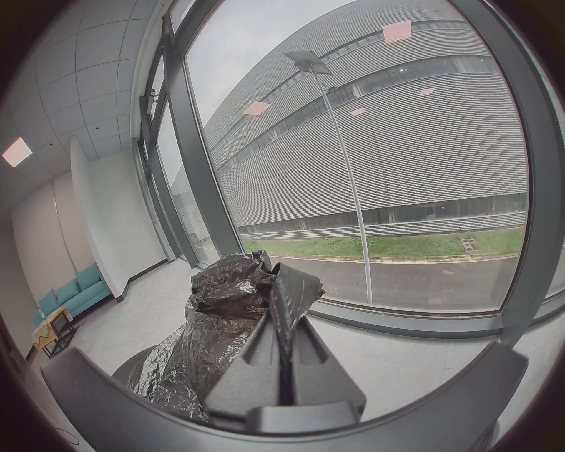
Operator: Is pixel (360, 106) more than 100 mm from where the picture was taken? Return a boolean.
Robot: true
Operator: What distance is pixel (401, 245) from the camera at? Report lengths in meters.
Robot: 0.42
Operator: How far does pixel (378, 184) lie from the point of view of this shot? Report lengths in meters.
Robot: 0.40
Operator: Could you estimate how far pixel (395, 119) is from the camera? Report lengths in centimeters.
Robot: 30
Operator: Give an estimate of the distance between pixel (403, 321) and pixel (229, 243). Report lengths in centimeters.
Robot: 100
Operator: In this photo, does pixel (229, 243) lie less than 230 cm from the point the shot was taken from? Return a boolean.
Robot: true
